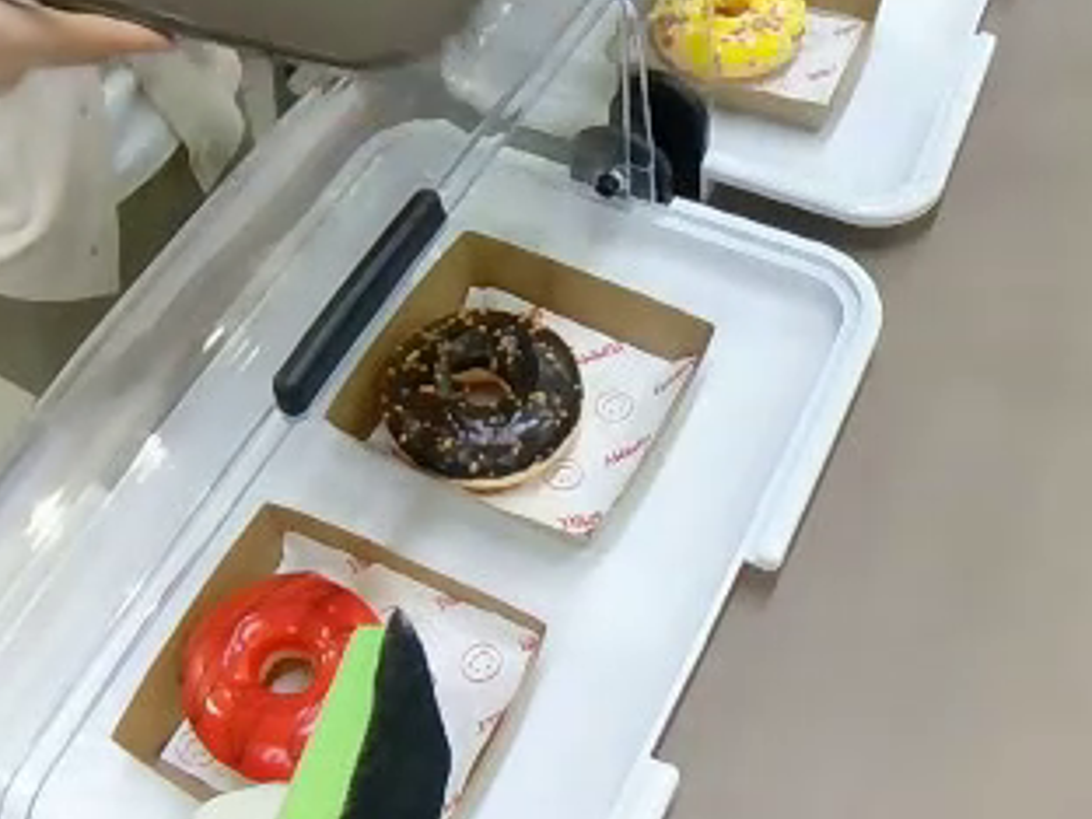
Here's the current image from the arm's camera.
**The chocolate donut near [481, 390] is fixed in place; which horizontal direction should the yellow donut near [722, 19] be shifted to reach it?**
left

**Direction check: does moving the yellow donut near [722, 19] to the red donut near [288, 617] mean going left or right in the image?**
left

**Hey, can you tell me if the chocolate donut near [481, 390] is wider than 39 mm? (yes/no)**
yes

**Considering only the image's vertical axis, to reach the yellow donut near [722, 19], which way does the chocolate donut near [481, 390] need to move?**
up

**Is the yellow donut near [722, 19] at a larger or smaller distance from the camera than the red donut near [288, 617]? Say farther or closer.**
farther

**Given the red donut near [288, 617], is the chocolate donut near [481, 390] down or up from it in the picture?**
up

